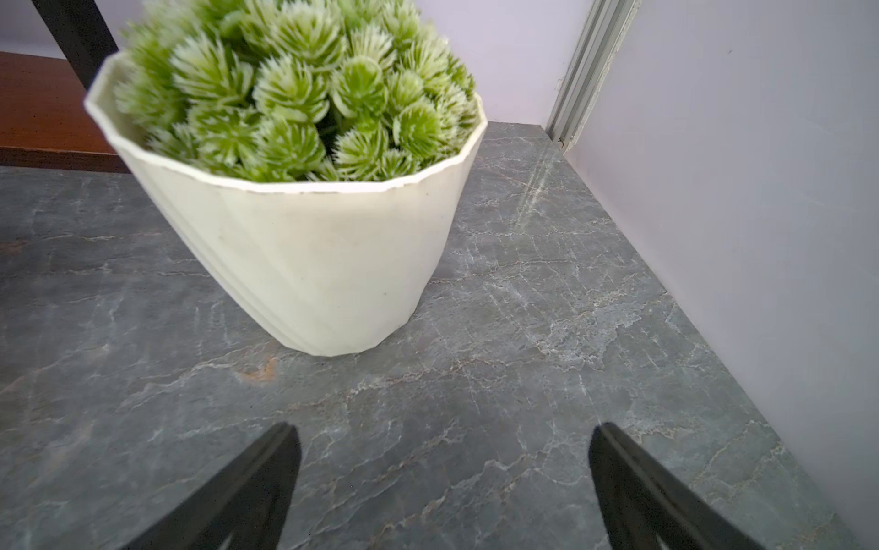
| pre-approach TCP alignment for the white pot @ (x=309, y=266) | left: 0.046 m and up: 0.041 m |
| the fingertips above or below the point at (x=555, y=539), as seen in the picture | above |
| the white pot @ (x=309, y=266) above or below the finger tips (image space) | above |
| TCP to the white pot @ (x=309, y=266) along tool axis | 0.032 m |
